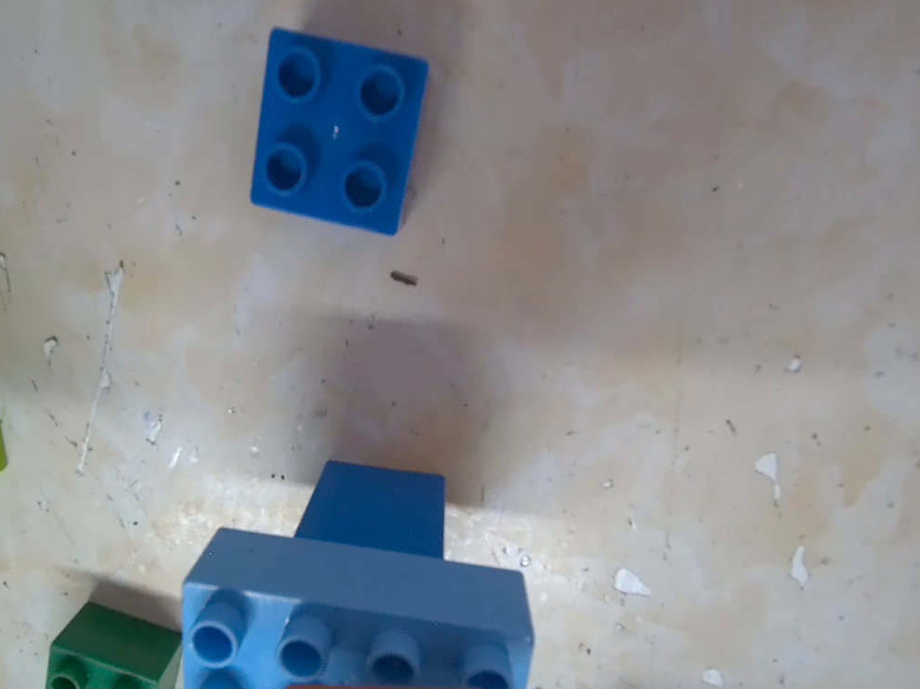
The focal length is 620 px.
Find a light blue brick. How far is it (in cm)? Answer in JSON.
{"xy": [297, 610], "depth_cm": 11.0}
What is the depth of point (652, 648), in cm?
17.0
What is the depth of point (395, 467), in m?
0.164
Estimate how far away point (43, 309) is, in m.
0.163
